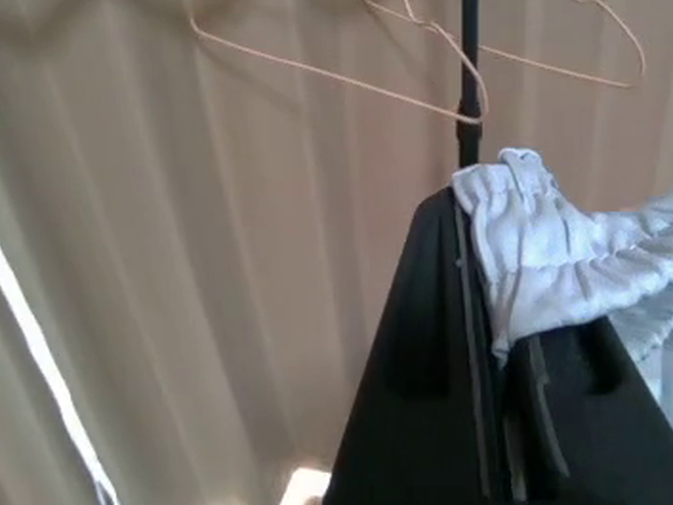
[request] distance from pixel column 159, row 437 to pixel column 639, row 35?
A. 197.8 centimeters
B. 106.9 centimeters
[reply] B.
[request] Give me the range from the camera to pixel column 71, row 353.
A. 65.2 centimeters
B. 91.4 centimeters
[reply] B.
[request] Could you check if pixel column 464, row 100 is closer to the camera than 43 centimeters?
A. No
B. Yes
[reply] A.
